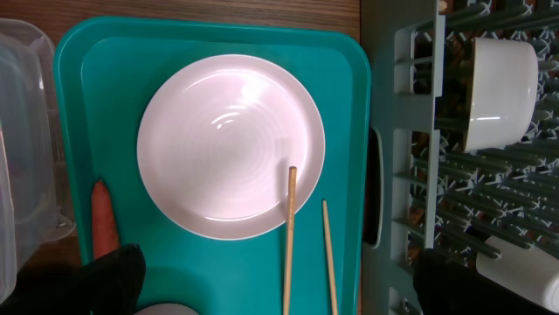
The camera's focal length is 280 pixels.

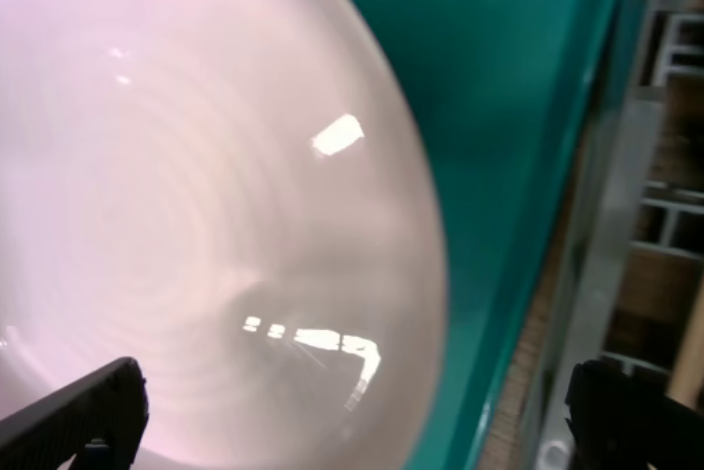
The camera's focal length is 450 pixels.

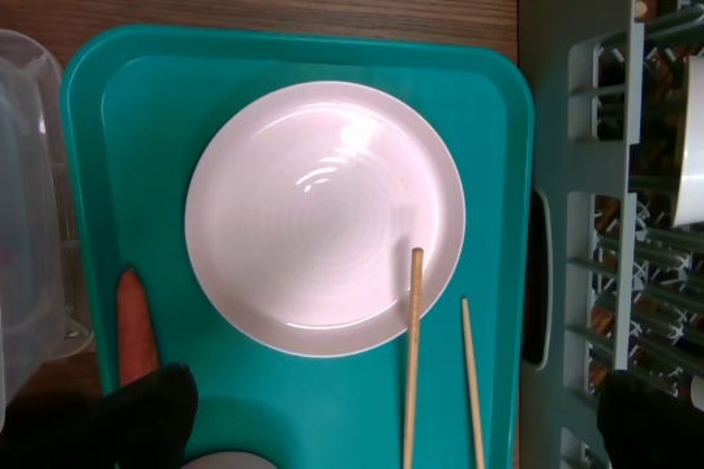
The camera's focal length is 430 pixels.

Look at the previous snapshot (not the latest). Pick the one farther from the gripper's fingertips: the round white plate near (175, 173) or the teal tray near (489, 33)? the teal tray
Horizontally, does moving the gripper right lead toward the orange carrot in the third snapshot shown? nope
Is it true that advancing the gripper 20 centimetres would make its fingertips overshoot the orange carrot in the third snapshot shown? yep
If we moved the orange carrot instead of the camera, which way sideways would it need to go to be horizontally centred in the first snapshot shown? right
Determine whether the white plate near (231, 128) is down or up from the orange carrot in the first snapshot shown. up
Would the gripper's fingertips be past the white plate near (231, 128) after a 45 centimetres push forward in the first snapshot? yep
